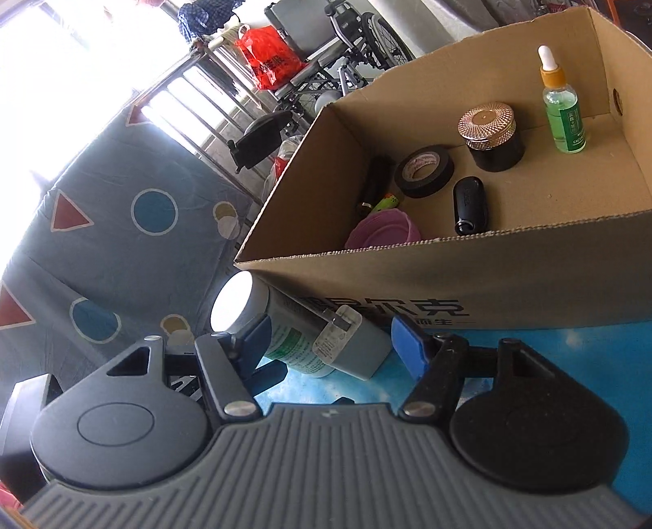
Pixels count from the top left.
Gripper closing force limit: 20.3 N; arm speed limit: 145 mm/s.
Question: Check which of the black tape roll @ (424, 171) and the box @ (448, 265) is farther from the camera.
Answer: The black tape roll

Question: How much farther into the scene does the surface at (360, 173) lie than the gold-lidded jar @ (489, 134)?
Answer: Approx. 12.9cm

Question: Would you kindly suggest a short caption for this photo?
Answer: Gripper facing an open cardboard box

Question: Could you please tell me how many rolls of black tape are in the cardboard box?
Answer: There is one roll of black tape in the box.

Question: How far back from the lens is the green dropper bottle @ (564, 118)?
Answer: Approx. 17.8cm

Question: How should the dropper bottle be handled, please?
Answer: Grip it gently around its body and keep it upright so it doesn't leak.

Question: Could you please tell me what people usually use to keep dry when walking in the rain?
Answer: An umbrella or raincoat

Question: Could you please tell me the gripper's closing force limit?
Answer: 20.3 N

